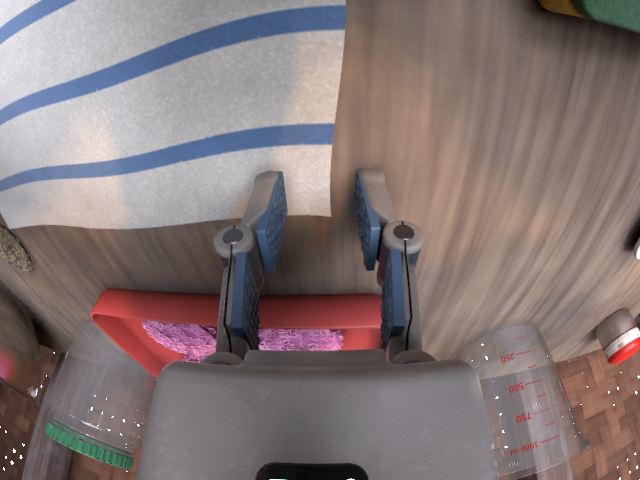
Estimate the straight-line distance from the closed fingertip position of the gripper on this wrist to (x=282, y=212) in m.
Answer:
0.02

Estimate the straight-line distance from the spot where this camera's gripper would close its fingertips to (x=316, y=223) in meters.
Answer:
0.03

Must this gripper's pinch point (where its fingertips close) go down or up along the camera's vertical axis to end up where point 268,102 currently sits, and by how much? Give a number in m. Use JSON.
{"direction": "up", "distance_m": 0.043}

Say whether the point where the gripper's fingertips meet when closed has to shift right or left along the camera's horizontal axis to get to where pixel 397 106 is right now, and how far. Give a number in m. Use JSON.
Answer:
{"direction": "right", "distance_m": 0.033}

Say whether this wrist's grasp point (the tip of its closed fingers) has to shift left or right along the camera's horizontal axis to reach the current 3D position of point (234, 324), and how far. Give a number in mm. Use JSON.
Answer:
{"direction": "left", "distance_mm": 24}

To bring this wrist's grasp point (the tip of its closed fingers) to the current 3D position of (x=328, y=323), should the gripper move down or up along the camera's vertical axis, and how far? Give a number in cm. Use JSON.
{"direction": "down", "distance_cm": 6.8}

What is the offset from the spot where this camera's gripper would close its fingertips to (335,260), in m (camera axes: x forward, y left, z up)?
(0.047, -0.010, -0.028)

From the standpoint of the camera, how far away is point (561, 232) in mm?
160

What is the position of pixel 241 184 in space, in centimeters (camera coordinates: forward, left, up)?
(14.5, 4.0, 2.8)

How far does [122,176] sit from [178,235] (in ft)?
0.17

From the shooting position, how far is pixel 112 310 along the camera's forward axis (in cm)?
19.5

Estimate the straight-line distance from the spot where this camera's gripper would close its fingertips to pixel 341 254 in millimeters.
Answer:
51

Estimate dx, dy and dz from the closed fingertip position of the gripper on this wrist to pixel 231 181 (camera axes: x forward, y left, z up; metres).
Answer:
(0.008, 0.044, 0.015)

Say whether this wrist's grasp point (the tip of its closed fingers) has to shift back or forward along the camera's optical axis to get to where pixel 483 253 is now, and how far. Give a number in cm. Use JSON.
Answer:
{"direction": "forward", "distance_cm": 4.0}

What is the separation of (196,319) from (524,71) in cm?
24.0

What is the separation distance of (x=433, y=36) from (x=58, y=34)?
6.89 inches

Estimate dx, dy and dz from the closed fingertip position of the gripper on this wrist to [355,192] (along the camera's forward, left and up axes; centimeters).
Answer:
(0.8, -1.8, 0.8)

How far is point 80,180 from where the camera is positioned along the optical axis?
0.460 feet

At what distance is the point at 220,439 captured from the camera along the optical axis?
0.04m

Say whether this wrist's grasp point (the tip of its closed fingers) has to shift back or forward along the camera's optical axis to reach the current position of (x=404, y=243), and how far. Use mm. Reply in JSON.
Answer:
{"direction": "back", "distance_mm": 38}
